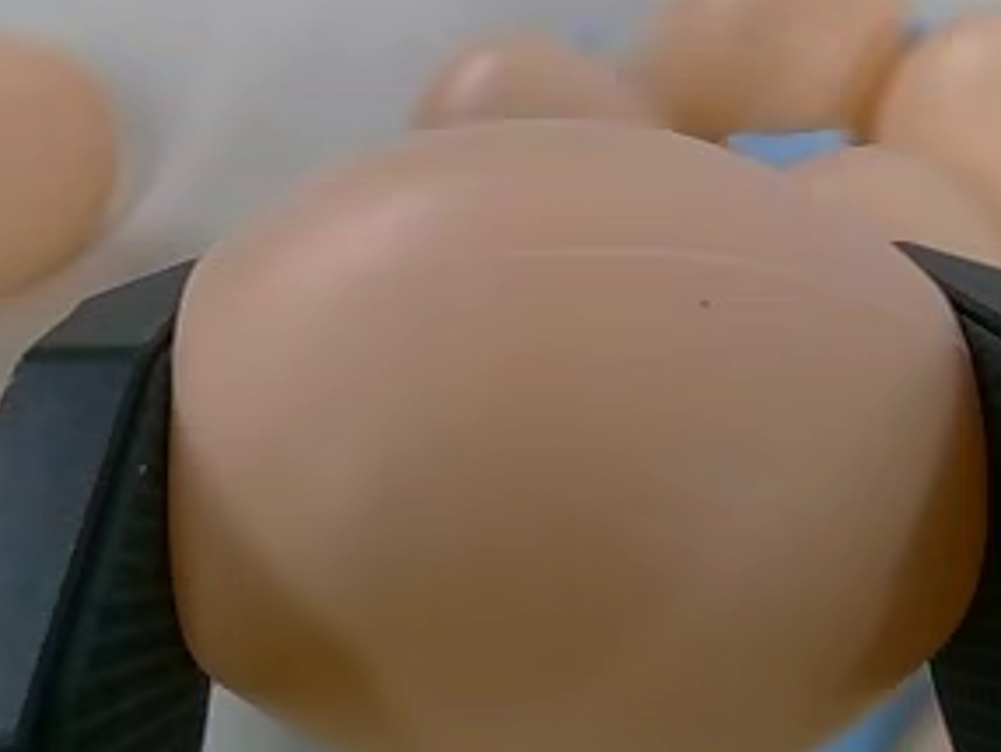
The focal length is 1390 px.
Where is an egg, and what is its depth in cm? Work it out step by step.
Location: (579, 466)
Endpoints: (173, 465), (981, 465)
Size in the image = 981 - 173 = 808 px
Physical size ~ 4.5 cm
Depth = focal length * physical size / size in the image = 1390 * 4.5 / 808 = 7.7 cm
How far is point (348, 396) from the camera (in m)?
0.072
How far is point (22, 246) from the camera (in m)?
0.200
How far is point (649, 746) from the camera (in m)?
0.073
